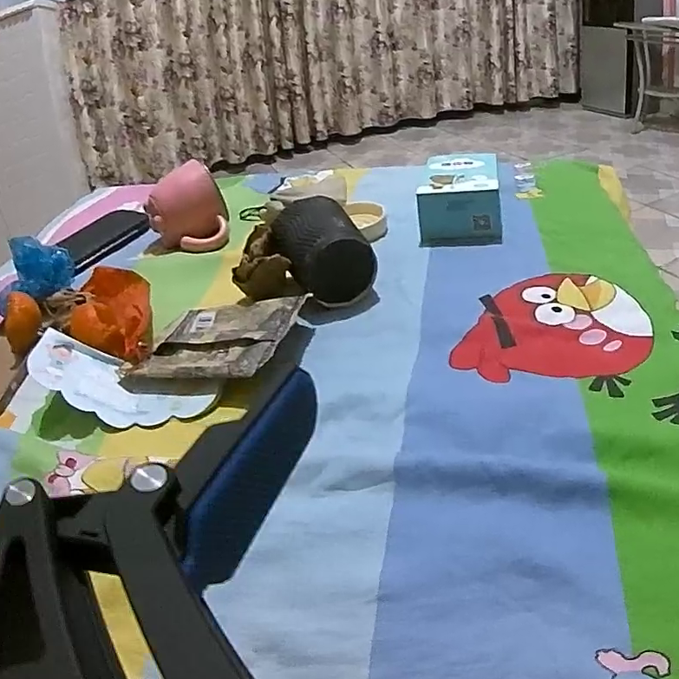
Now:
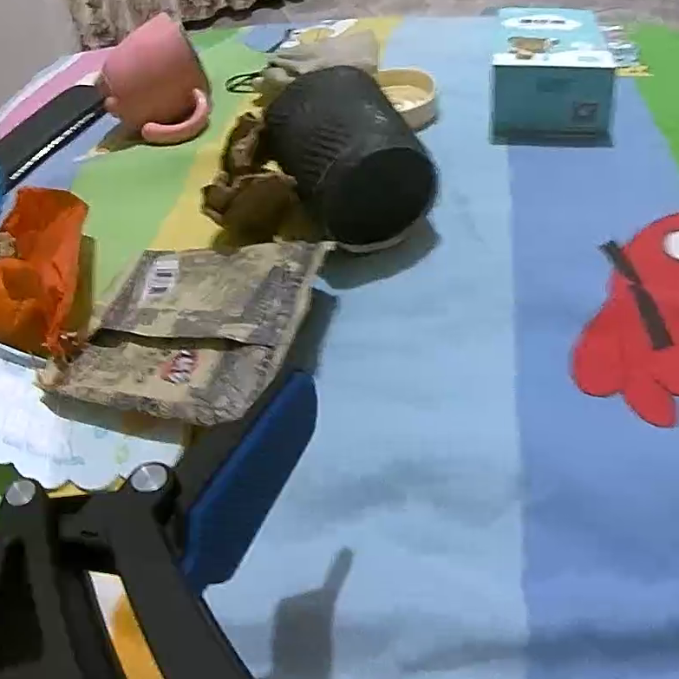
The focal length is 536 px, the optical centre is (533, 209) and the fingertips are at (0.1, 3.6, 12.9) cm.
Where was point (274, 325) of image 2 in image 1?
[276, 331]
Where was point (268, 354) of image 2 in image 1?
[271, 344]
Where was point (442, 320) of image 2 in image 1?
[375, 339]
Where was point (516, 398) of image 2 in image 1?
[411, 371]
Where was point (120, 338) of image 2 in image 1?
[177, 348]
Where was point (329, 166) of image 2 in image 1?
[310, 250]
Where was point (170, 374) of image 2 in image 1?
[212, 358]
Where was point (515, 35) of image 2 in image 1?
[435, 174]
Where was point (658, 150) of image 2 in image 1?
[535, 243]
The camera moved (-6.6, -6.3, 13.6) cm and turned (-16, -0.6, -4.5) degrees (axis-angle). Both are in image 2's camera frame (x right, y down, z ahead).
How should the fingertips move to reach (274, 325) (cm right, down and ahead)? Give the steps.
In image 1: (276, 331)
Lens distortion: significant, but it mostly cancels in the depth
Without the rotation = (276, 331) rotated by (16, 0.6, 4.5) degrees = (285, 159)
Parallax in y = 159 − 325 = -166 px
Pixels from centre = 159 − 209 = -50 px
Depth = (focal length × move down − pixels from centre × move ahead) ÷ parallax = (536 × (-6.3) − (-50) × 13.6) ÷ (-166) = (-3376.8 − (-680)) ÷ (-166) = -2696.8 ÷ (-166) = 16.2 cm
Right of the camera ≈ -8.7 cm
Down from the camera ≈ 3.9 cm
From the fingertips = (right, down, depth) − fingertips = (-8.7, 3.9, 16.2) − (0.1, 3.6, 12.9) = (-8.8, 0.3, 3.3) cm
Between the fingers? no
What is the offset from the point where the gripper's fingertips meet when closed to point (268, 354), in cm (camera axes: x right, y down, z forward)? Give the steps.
In image 1: (271, 344)
Lens distortion: significant, but it mostly cancels in the depth
Without the rotation = (271, 344) rotated by (16, 0.6, 4.5) degrees = (281, 171)
Parallax in y = 171 − 354 = -183 px
Pixels from centre = 171 − 209 = -38 px
Depth = (focal length × move down − pixels from centre × move ahead) ÷ parallax = (536 × (-6.3) − (-38) × 13.6) ÷ (-183) = (-3376.8 − (-516.8)) ÷ (-183) = -2860 ÷ (-183) = 15.6 cm
Right of the camera ≈ -8.7 cm
Down from the camera ≈ 4.8 cm
From the fingertips = (right, down, depth) − fingertips = (-8.7, 4.8, 15.6) − (0.1, 3.6, 12.9) = (-8.8, 1.2, 2.7) cm
Between the fingers? no
